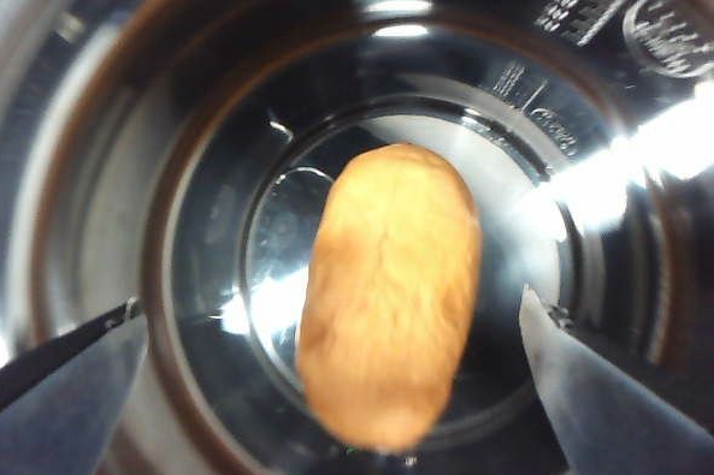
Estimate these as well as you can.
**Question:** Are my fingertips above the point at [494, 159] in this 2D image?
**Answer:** no

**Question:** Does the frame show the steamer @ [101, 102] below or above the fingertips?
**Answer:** above

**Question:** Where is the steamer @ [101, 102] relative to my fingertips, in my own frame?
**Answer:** 6.2cm left, 4.7cm up, 2.8cm forward

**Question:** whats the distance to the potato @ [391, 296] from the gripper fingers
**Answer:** approximately 2.3cm

